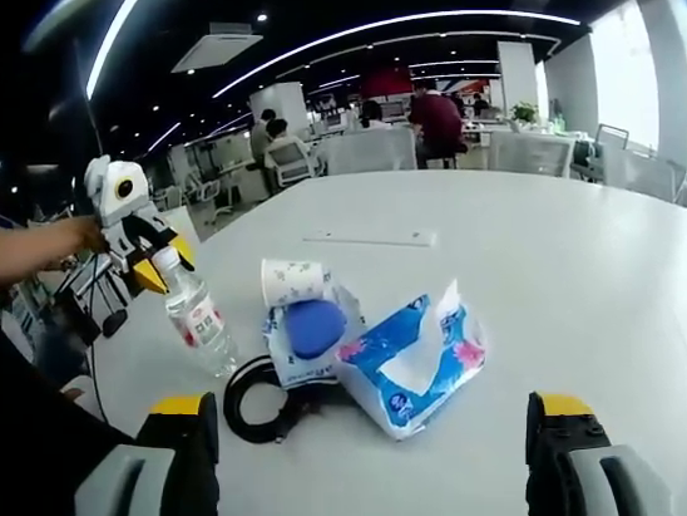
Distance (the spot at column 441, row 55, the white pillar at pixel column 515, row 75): 161.3 centimeters
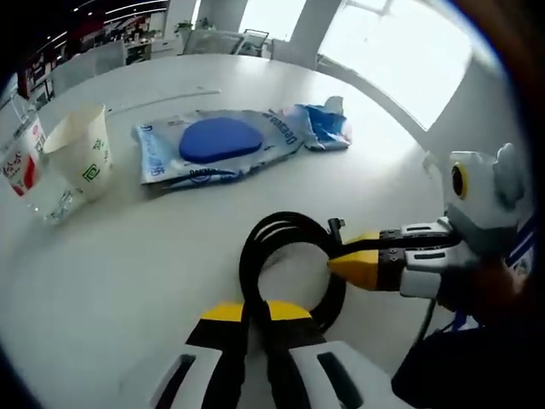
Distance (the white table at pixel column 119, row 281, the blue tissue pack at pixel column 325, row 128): 35.1 centimeters
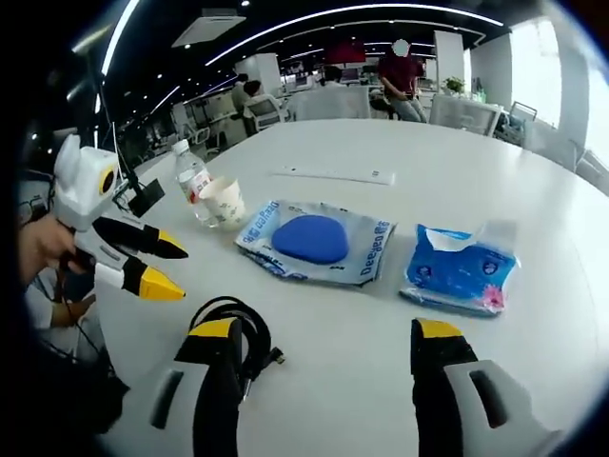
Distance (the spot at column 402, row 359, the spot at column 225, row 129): 486.8 centimeters
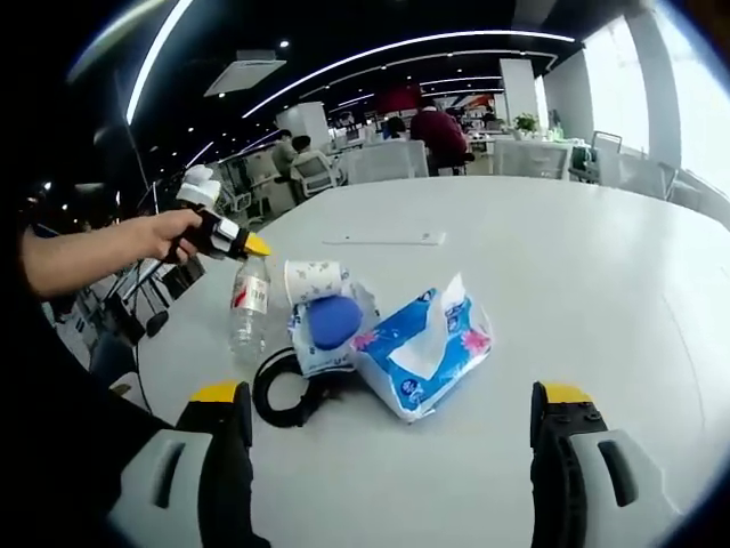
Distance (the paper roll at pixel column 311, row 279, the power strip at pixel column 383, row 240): 24.9 centimeters
